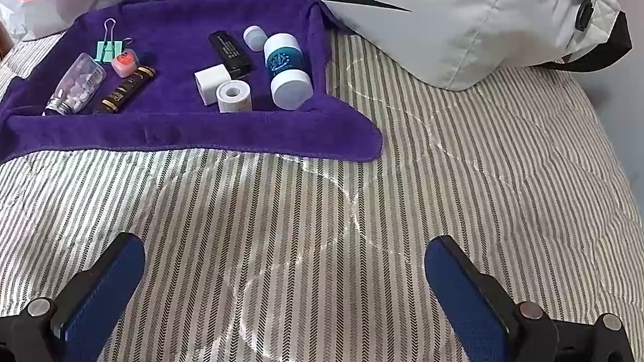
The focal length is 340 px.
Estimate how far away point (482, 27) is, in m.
0.247
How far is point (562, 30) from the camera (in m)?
0.228
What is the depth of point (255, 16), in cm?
39.2
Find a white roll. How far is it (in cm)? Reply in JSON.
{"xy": [233, 96], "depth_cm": 28.4}
